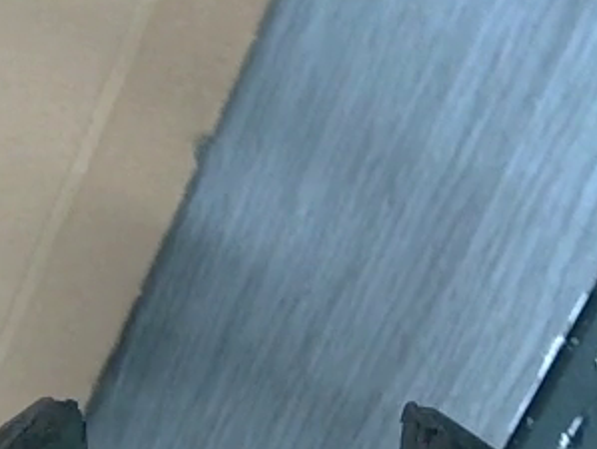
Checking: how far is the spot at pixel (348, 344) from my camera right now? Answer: 18.3 centimetres
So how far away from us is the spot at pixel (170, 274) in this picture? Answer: 18.6 centimetres
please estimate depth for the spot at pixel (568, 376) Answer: 17.9 centimetres
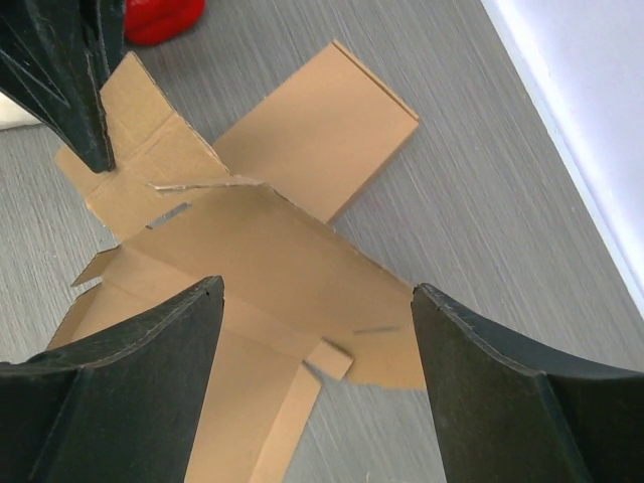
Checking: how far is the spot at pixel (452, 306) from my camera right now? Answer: 11.3 centimetres
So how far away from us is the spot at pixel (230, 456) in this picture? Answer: 34.9 centimetres
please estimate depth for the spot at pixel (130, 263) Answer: 26.3 centimetres
